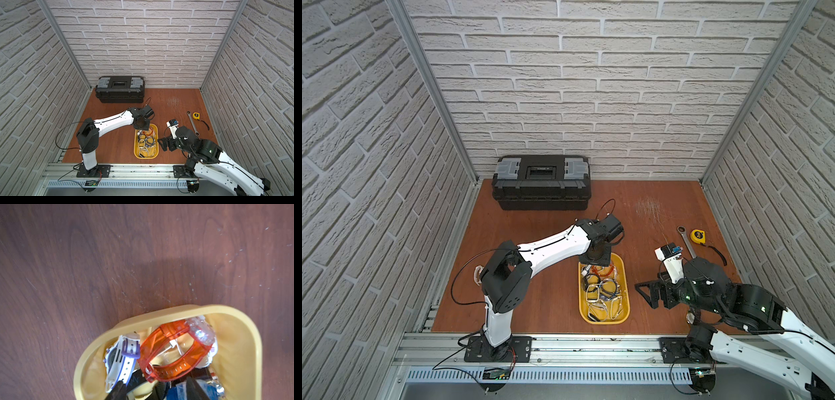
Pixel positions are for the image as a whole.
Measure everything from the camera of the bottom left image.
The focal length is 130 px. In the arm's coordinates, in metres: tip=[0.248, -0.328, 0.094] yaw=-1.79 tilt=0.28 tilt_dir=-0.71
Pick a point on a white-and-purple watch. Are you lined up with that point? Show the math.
White-and-purple watch: pixel (123, 361)
Spot straight below the gripper: (153, 353)
Error right in the picture: about -0.029 m
Error up in the picture: about -0.001 m
Picture right, in the arm's axes = (cos(yaw), sin(yaw)) = (cos(-1.79), sin(-1.79)) = (-0.217, -0.976)
Picture up, in the arm's axes = (-sin(yaw), cos(yaw)) = (0.976, -0.217)
Move = error right * picture right + error up * picture up = -0.029 * (-0.217, -0.976) + (-0.001) * (0.976, -0.217) = (0.005, 0.029) m
Target = tip + move = (0.248, -0.328) + (0.005, 0.029) = (0.253, -0.299) m
Distance to move = sqrt(0.005^2 + 0.029^2) = 0.029 m
Lined up (within 0.02 m)? 0.029 >= 0.02, so no
